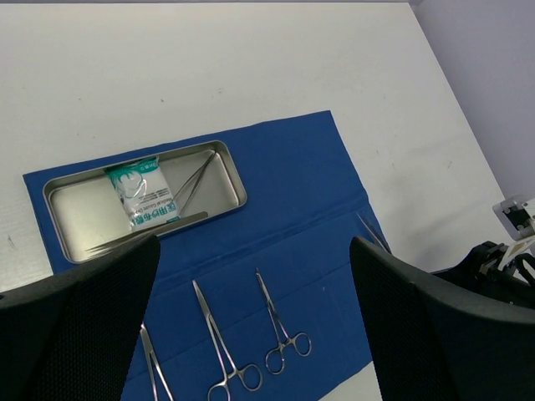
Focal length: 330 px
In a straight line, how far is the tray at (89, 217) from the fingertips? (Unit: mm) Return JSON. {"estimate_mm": 267}
